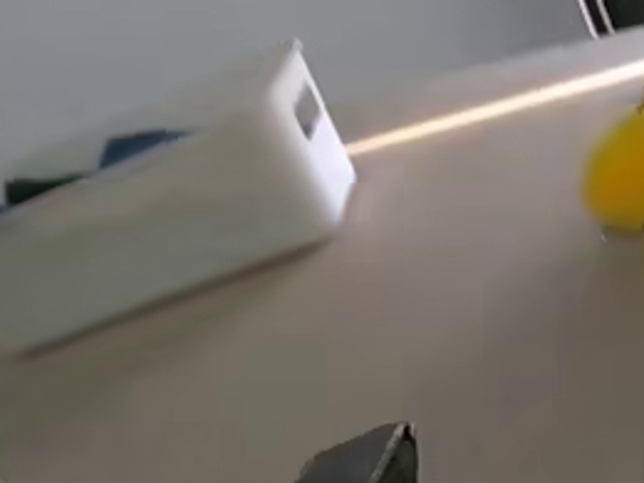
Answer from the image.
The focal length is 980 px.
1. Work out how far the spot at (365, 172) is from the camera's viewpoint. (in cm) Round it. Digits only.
64
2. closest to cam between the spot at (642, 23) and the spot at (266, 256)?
spot at (266, 256)
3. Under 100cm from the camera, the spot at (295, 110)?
yes
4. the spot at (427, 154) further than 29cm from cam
yes
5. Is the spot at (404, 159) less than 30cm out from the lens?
no
